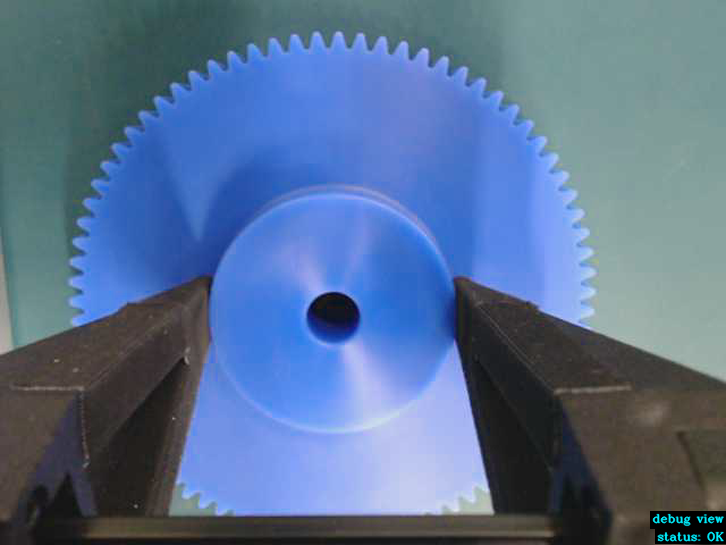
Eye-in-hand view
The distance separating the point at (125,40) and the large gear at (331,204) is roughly 6.6 cm.
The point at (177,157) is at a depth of 16.3 cm.
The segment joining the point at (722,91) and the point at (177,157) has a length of 13.4 cm.
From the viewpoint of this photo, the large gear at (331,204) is 15.3 cm away.
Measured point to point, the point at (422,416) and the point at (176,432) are 6.3 cm apart.
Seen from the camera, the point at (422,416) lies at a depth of 17.7 cm.
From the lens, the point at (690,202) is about 18.4 cm away.
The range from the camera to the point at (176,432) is 14.2 cm.
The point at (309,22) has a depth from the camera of 17.3 cm.
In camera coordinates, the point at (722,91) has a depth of 17.9 cm.
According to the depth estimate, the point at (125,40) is 17.0 cm from the camera.
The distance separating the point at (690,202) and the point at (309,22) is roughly 10.6 cm.
